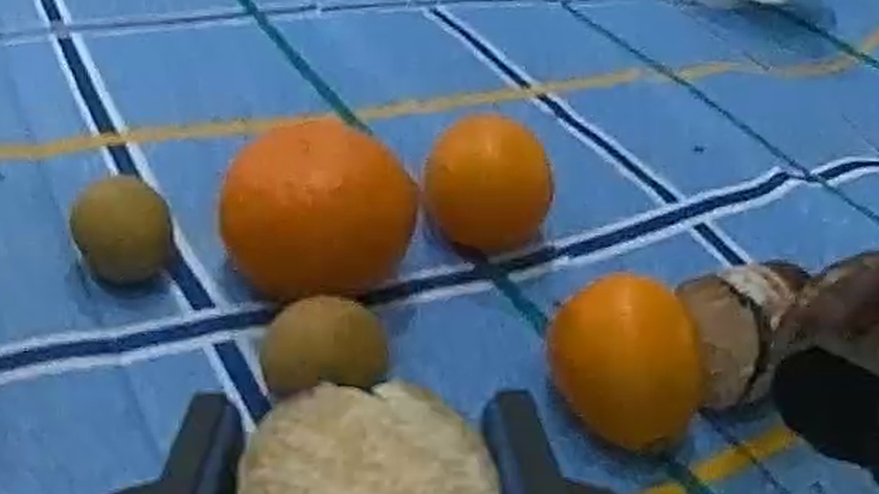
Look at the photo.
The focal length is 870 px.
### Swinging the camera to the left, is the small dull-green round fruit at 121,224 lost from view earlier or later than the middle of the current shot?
later

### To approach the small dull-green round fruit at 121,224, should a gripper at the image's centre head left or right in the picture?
left

